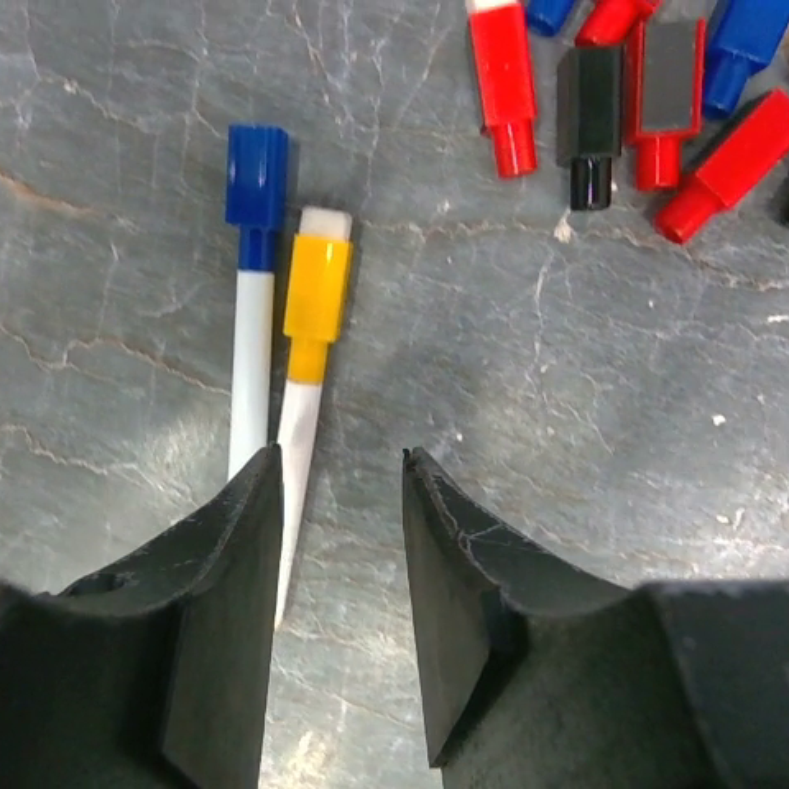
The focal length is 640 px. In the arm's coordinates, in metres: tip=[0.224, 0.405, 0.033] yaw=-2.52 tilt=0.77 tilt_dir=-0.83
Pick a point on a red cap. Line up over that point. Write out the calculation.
Red cap: pixel (771, 130)
Where the gripper would land: (351, 451)
Gap right in the picture ≈ 0.090 m
Gap up in the picture ≈ 0.074 m
Picture right, in the arm's axes = (cos(yaw), sin(yaw)) = (cos(-2.52), sin(-2.52)) = (-0.813, -0.582)
Picture up, in the arm's axes = (-sin(yaw), cos(yaw)) = (0.582, -0.813)
Move = gap right × picture right + gap up × picture up = 0.090 × (-0.813, -0.582) + 0.074 × (0.582, -0.813) = (-0.030, -0.113) m
New position = tip + move = (0.224, 0.405) + (-0.030, -0.113) = (0.194, 0.292) m
Distance to move = √((-0.030)² + (-0.113)²) = 0.117 m
Already lined up (within 0.02 m)? 0.117 ≥ 0.02, so no
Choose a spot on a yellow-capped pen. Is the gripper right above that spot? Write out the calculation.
Yellow-capped pen: pixel (322, 250)
Where the gripper would land: (351, 451)
Gap right in the picture ≈ -0.005 m
Gap up in the picture ≈ 0.050 m
Picture right, in the arm's axes = (cos(yaw), sin(yaw)) = (cos(-2.52), sin(-2.52)) = (-0.813, -0.582)
Picture up, in the arm's axes = (-sin(yaw), cos(yaw)) = (0.582, -0.813)
Move = gap right × picture right + gap up × picture up = -0.005 × (-0.813, -0.582) + 0.050 × (0.582, -0.813) = (0.033, -0.038) m
New position = tip + move = (0.224, 0.405) + (0.033, -0.038) = (0.257, 0.367) m
Distance to move = √(0.033² + (-0.038)²) = 0.050 m
Lined up (within 0.02 m)? 0.050 ≥ 0.02, so no
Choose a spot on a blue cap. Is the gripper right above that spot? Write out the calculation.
Blue cap: pixel (257, 156)
Where the gripper would land: (351, 451)
Gap right in the picture ≈ -0.020 m
Gap up in the picture ≈ 0.071 m
Picture right, in the arm's axes = (cos(yaw), sin(yaw)) = (cos(-2.52), sin(-2.52)) = (-0.813, -0.582)
Picture up, in the arm's axes = (-sin(yaw), cos(yaw)) = (0.582, -0.813)
Move = gap right × picture right + gap up × picture up = -0.020 × (-0.813, -0.582) + 0.071 × (0.582, -0.813) = (0.058, -0.046) m
New position = tip + move = (0.224, 0.405) + (0.058, -0.046) = (0.282, 0.359) m
Distance to move = √(0.058² + (-0.046)²) = 0.074 m
Lined up (within 0.02 m)? 0.074 ≥ 0.02, so no
